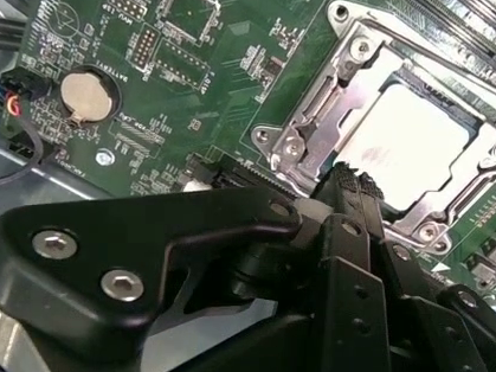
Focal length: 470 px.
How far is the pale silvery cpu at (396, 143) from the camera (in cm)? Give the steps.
Actual size ≈ 4.2 cm
Edge pixels: (364, 118), (445, 181)
Size in the image = √((445 − 364)² + (181 − 118)²) = 103 px
Distance from the camera = focal length × actual size / size in the image = 470 × 4.2 / 103 = 19.2 cm
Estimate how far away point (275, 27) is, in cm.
16.9
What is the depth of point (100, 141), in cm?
19.7
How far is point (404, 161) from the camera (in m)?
0.19
